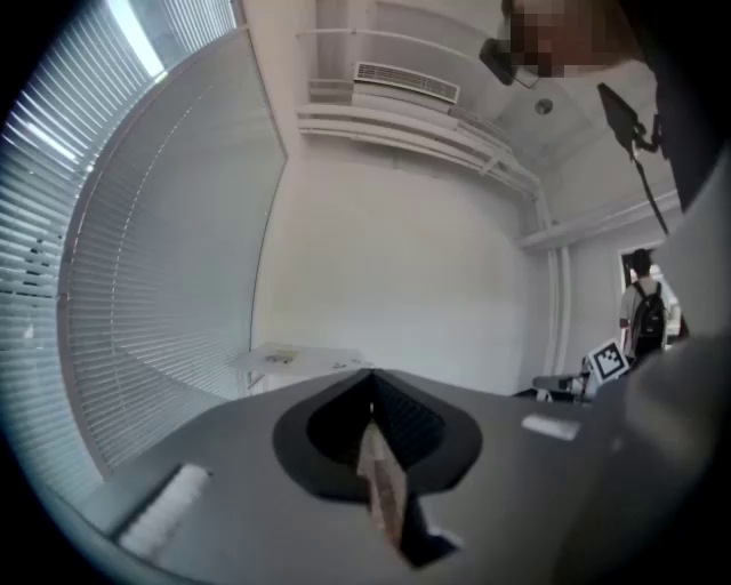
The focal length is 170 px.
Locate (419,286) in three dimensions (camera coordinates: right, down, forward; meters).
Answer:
(0.439, -0.026, 1.455)

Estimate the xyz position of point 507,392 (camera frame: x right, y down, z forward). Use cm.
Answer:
(144.9, 108.1, 135.4)

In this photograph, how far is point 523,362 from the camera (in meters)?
1.42

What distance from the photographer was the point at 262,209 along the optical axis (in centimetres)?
105.4

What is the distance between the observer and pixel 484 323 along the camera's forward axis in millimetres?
1450

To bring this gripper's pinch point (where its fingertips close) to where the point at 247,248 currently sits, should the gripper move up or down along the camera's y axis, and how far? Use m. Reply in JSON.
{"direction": "up", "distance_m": 0.316}

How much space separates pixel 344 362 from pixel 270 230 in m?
1.12

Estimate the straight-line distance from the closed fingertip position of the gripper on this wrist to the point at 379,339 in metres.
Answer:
1.29

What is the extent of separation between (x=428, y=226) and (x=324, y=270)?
1.05 metres

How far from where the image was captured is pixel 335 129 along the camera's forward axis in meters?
1.29

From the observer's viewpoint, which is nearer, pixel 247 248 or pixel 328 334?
pixel 247 248

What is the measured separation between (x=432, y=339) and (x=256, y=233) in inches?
62.39

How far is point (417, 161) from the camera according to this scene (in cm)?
169.6

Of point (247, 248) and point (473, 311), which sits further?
point (473, 311)

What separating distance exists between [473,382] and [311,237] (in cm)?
198.8

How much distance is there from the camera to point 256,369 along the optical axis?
0.82m

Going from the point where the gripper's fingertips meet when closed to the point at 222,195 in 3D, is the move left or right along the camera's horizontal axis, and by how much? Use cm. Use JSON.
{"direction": "left", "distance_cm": 75.0}

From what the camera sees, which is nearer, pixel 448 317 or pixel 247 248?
pixel 247 248

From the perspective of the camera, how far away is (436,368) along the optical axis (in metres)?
1.35

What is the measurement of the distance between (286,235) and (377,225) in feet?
2.72

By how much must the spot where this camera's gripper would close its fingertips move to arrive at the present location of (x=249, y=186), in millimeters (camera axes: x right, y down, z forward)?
(-750, -692, 745)

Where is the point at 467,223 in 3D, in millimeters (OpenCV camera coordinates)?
(1043, -697, 1617)

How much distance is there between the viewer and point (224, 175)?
0.62 m

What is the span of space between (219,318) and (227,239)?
0.43 meters

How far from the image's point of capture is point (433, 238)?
5.071 feet
